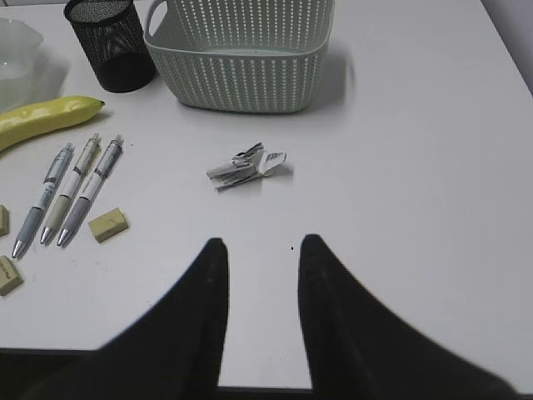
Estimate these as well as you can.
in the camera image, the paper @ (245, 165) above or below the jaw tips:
Above.
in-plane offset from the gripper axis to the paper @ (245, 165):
Left: 0.014 metres and down: 0.077 metres.
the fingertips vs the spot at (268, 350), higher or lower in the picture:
Higher.
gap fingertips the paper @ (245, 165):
0.288 metres.
